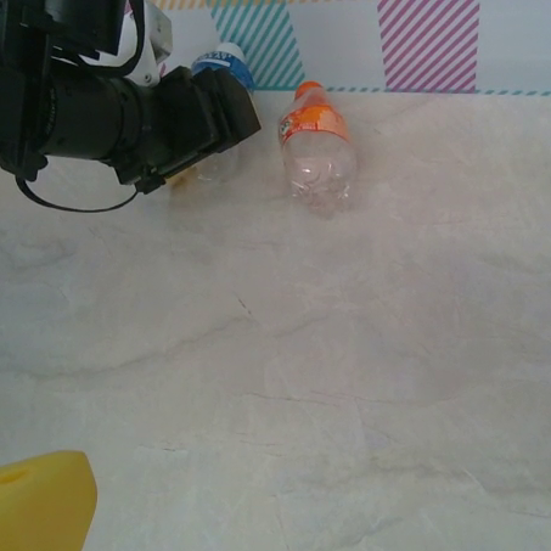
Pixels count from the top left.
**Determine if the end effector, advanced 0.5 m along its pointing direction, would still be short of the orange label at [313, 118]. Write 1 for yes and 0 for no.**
0

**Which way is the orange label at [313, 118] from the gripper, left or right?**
Hmm, left.

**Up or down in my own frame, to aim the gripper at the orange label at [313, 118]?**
Go up.

